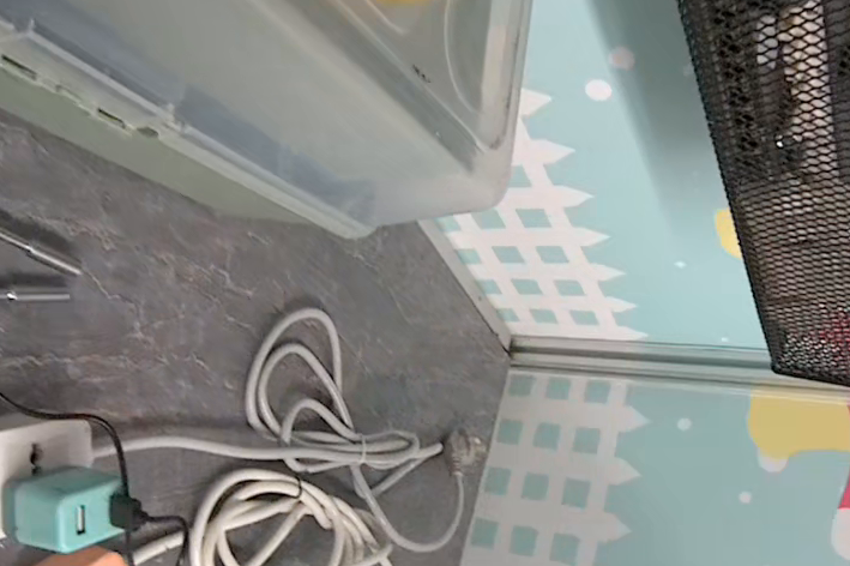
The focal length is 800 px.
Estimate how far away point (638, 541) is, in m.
0.86
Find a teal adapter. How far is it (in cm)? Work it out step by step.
Pixel: (59, 505)
Edge pixels: (4, 511), (112, 509)
Size in pixels = √((112 - 4)² + (511 - 509)²) = 108 px
Real size ≈ 4.9 cm
Distance = focal length · real size / size in pixels = 800 · 4.9 / 108 = 36.3 cm
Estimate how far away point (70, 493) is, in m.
0.36
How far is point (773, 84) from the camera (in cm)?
33.3
